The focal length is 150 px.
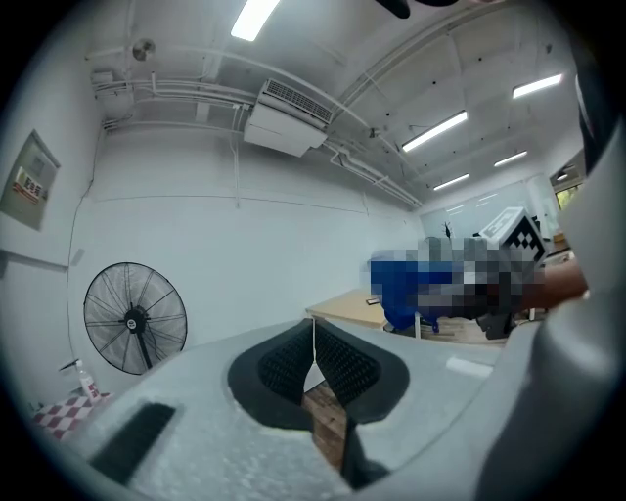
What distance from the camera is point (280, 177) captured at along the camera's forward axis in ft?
6.436

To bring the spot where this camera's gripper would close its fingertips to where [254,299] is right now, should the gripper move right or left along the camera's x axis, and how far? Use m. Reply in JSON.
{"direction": "left", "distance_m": 0.625}

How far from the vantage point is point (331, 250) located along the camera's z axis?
226.0 centimetres

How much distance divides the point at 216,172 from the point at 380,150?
11.887 feet

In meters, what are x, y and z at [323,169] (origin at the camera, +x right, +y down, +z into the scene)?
(0.189, -1.423, 2.594)

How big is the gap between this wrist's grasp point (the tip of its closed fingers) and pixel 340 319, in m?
1.375

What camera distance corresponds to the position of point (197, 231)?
1.223 m

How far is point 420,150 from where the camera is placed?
10.961 feet

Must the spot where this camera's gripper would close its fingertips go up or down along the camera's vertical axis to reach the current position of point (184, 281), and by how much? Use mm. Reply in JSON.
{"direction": "down", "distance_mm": 277}

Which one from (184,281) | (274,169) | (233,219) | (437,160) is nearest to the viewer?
(184,281)

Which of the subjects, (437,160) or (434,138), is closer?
(434,138)

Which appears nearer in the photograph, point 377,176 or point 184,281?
point 184,281

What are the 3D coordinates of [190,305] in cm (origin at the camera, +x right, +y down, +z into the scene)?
(-112.2, 55.5, 105.9)

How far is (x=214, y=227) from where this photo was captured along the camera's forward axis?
1.339 m

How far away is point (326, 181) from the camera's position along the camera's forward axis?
2558 mm

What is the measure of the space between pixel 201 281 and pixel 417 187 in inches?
286.24

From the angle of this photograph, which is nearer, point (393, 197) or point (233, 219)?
point (233, 219)

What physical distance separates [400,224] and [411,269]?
5.056 m

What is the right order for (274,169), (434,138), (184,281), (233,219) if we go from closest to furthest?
1. (184,281)
2. (233,219)
3. (274,169)
4. (434,138)

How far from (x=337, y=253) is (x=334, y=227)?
445 millimetres

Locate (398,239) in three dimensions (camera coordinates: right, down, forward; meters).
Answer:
(2.547, -0.178, 4.038)

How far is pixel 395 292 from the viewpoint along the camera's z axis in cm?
19.0

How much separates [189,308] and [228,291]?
0.408 meters

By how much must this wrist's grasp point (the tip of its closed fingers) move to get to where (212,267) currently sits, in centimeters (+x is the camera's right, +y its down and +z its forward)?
(-98.3, 16.5, 115.3)

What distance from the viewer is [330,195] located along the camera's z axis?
8.318 feet

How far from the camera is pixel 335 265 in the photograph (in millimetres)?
2240

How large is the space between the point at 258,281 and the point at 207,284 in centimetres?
51.7
